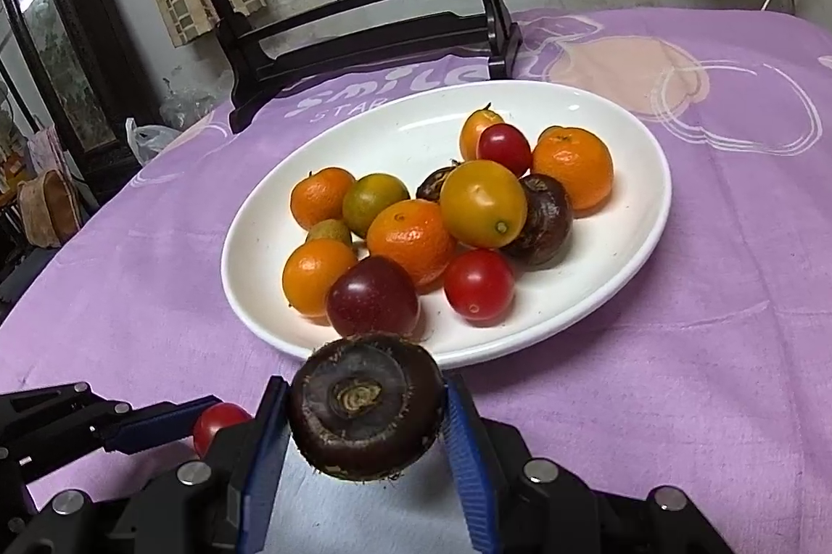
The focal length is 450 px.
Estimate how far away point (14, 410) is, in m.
0.14
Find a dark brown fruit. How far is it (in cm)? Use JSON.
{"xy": [365, 408], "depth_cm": 10.7}
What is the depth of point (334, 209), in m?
0.26
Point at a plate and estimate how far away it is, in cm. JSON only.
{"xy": [405, 136], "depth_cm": 33.2}
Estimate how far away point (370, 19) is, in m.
1.05
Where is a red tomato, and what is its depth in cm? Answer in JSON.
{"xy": [478, 280], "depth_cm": 17.6}
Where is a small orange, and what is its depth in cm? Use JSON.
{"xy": [317, 264], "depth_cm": 20.6}
